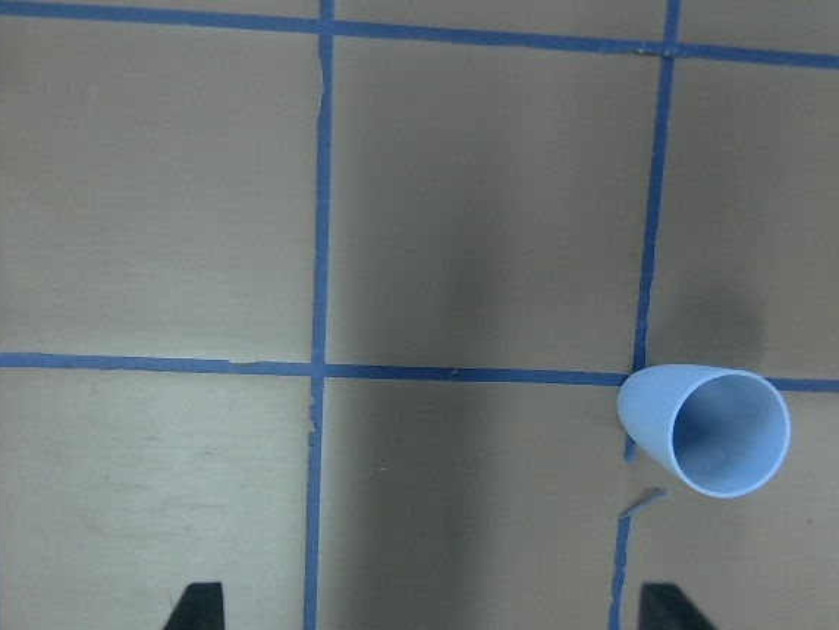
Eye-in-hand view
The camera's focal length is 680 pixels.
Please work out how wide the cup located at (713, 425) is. 10.3 cm
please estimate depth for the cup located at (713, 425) 48.2 cm
